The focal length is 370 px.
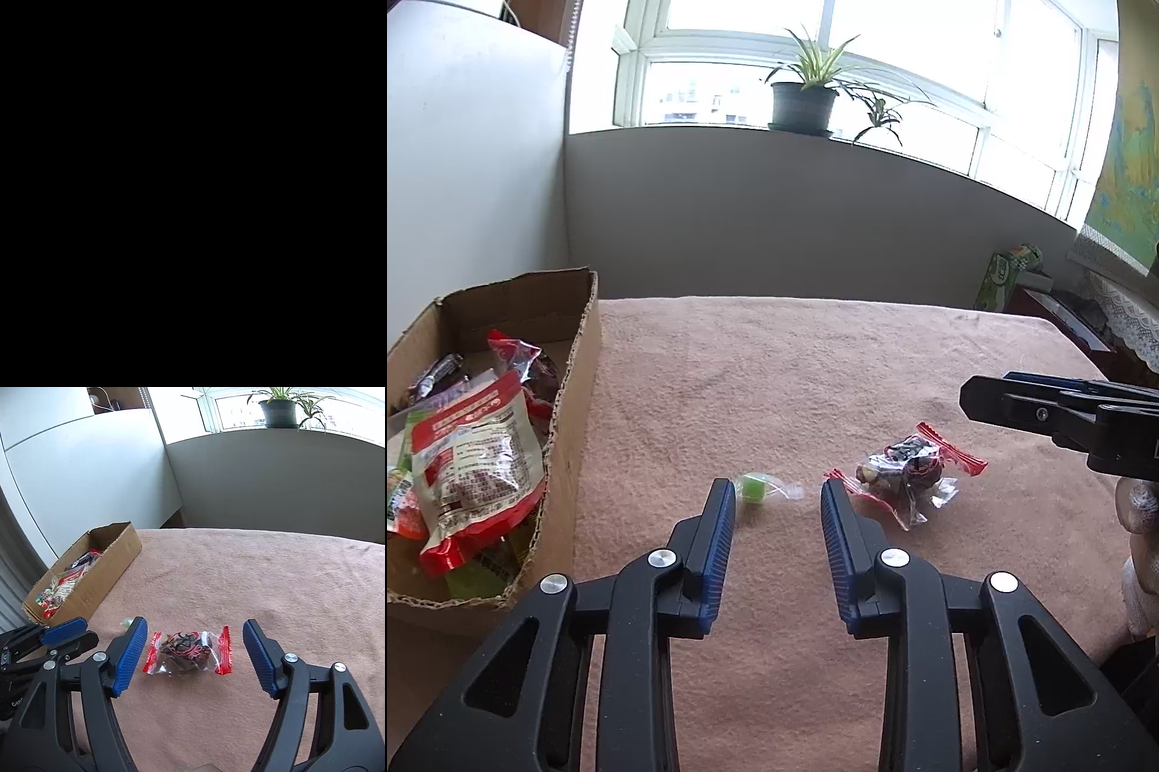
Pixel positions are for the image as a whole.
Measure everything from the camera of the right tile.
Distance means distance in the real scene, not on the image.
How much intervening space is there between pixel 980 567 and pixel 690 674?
0.520 ft

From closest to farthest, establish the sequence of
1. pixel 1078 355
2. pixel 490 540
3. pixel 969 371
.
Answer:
pixel 490 540
pixel 969 371
pixel 1078 355

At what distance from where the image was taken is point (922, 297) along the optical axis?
3.091 ft

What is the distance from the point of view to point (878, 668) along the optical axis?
0.391ft

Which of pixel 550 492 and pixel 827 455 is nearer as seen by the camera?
pixel 550 492

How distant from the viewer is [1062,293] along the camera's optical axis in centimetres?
91.3

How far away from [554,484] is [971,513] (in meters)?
0.221

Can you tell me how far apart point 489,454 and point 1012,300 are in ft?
3.610

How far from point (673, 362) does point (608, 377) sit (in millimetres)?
51

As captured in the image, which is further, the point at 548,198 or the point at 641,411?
the point at 548,198

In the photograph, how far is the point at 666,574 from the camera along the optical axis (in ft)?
0.235

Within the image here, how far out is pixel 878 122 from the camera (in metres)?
0.500

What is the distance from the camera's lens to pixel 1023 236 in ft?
2.791

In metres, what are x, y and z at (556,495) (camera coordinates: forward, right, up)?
(0.120, -0.084, -0.042)

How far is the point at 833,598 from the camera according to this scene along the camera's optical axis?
0.147 metres

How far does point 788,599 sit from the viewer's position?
0.476 feet

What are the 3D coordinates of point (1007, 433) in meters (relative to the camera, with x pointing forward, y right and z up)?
(0.257, 0.195, -0.038)
